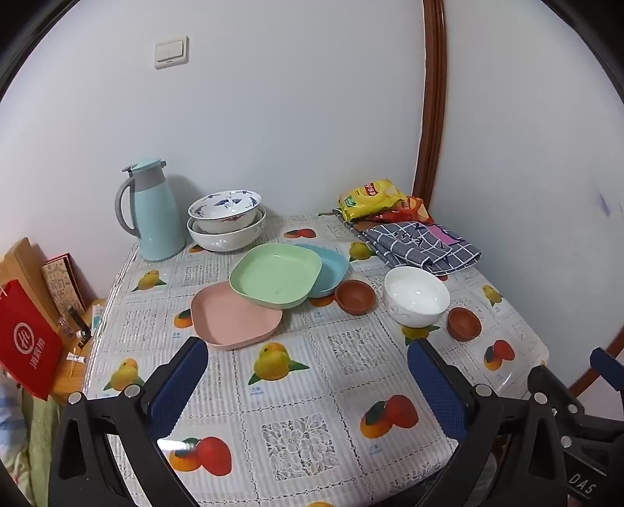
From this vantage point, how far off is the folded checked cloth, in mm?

547 mm

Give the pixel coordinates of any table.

x=312, y=390

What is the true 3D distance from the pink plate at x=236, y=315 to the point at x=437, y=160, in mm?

809 mm

